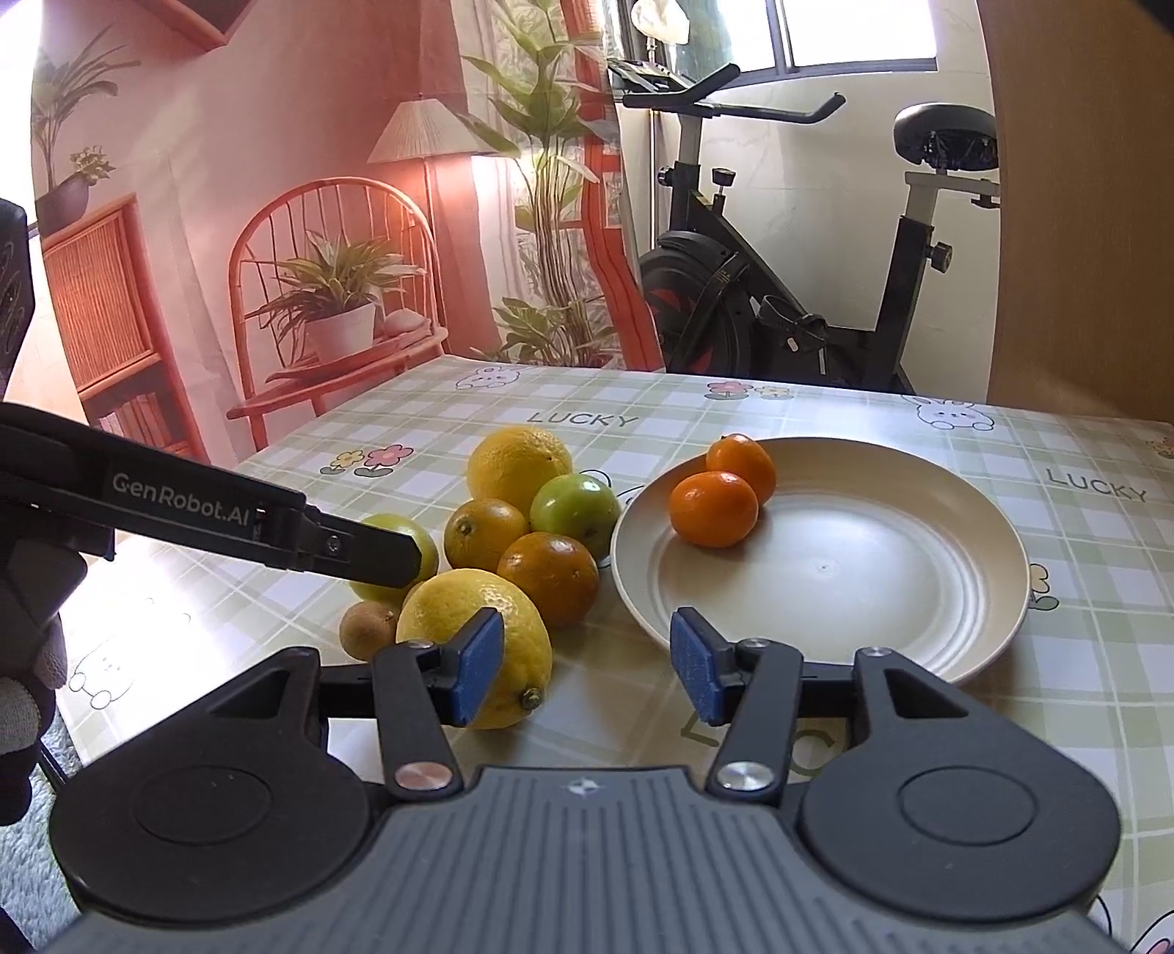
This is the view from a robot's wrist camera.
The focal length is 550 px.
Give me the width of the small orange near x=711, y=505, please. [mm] 42 mm
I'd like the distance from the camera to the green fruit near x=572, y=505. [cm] 24.8 cm
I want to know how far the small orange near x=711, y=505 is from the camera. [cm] 24.4 cm
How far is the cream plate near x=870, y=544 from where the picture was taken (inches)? 9.4 in
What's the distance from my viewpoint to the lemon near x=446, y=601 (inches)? 5.7 in
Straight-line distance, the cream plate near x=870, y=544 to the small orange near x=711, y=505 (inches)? 3.3 in
